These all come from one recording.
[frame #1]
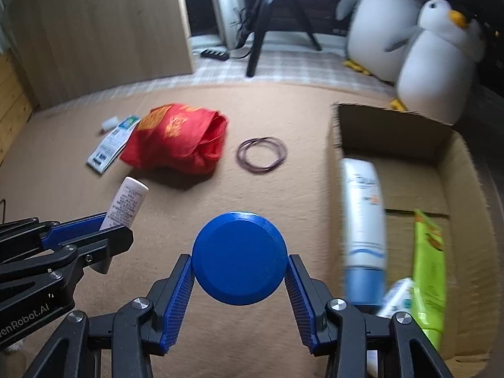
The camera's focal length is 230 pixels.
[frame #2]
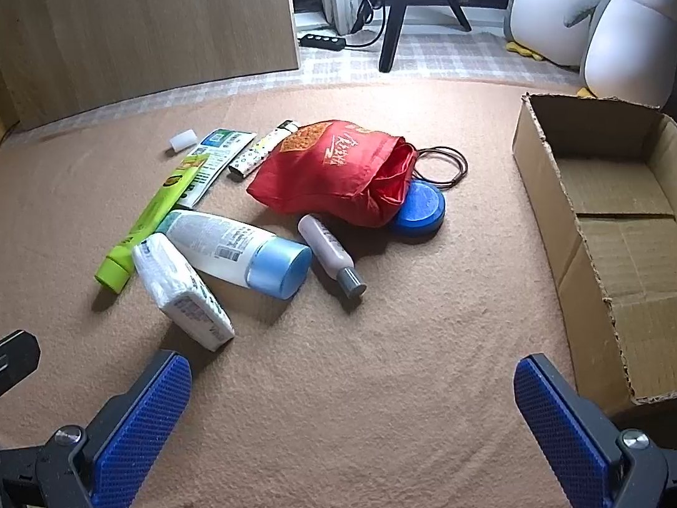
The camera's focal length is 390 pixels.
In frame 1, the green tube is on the right.
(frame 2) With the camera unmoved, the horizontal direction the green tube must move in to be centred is right.
